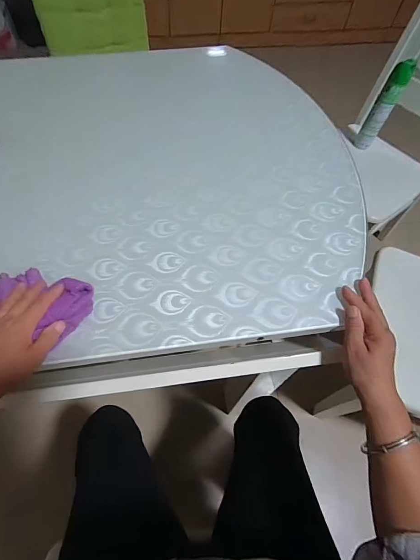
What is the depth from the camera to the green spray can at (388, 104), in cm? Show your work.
Edge pixels: (411, 59), (357, 148)
Actual size across the line of sight ≈ 34.9 cm
Apparent size = √((411 - 357)² + (148 - 59)²) = 104 px
Focal length ≈ 310 px
Depth = focal length · actual size / apparent size = 310 · 34.9 / 104 = 104.0 cm
